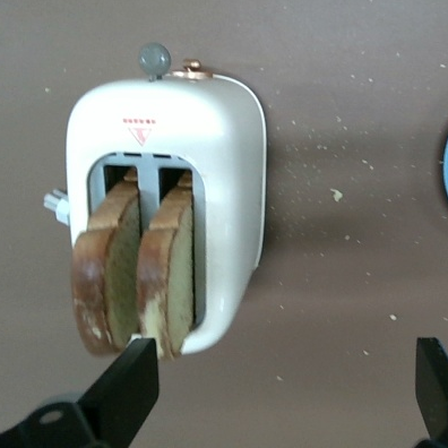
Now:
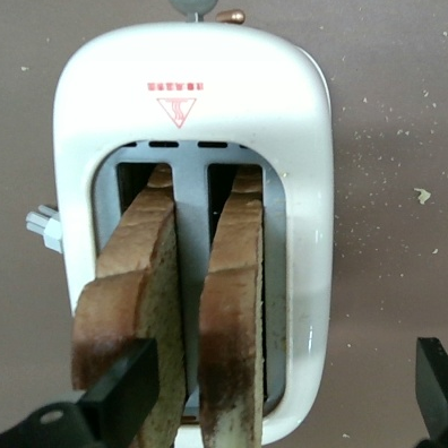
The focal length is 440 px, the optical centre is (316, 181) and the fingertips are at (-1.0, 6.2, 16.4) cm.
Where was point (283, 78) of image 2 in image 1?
[204, 118]
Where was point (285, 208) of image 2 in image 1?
[205, 196]
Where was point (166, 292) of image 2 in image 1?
[130, 244]
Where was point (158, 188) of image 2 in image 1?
[130, 181]
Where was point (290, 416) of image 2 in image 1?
[210, 332]
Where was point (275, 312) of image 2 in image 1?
[201, 263]
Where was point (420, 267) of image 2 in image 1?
[336, 249]
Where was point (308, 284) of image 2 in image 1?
[221, 245]
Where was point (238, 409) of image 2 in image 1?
[157, 299]
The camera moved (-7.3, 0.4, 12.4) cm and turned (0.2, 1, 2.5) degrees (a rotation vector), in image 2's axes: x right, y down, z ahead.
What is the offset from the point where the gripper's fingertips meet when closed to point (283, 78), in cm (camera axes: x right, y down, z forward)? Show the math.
Match in image 1: (204, 118)
Lens distortion: small
Without the rotation = (204, 118) rotated by (-0.2, -1, -2.5) degrees = (193, 124)
Disparity in x = 193 − 283 = -90 px
Pixels from centre = 193 − 316 = -123 px
Depth = (focal length × move right − pixels from centre × move ahead) / disparity = (440 × (-7.3) − (-123) × 12.4) / (-90) = (-3212 − (-1525.2)) / (-90) = -1686.8 / (-90) = 18.7 cm
Right of the camera = (x − centre x) × depth / focal length = (283 − 316) × 18.7 / 440 = -1.4 cm
Down from the camera = (y − centre y) × depth / focal length = (78 − 181) × 18.7 / 440 = -4.4 cm
Offset = (right, down, depth) − fingertips = (-1.4, -4.4, 18.7) − (-1.0, 6.2, 16.4) = (-0.4, -10.6, 2.3) cm
Would closing now pinch that exact spot? no
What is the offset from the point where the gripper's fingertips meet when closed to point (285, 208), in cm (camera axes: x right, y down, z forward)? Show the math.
Match in image 1: (205, 196)
Lens distortion: small
Without the rotation = (205, 196) rotated by (-0.2, -1, -2.5) degrees = (198, 203)
Disparity in x = 198 − 285 = -87 px
Pixels from centre = 198 − 316 = -118 px
Depth = (focal length × move right − pixels from centre × move ahead) / disparity = (440 × (-7.3) − (-118) × 12.4) / (-87) = (-3212 − (-1463.2)) / (-87) = -1748.8 / (-87) = 20.1 cm
Right of the camera = (x − centre x) × depth / focal length = (285 − 316) × 20.1 / 440 = -1.4 cm
Down from the camera = (y − centre y) × depth / focal length = (208 − 181) × 20.1 / 440 = 1.2 cm
Offset = (right, down, depth) − fingertips = (-1.4, 1.2, 20.1) − (-1.0, 6.2, 16.4) = (-0.4, -5.0, 3.7) cm
Would closing now pinch that exact spot? no
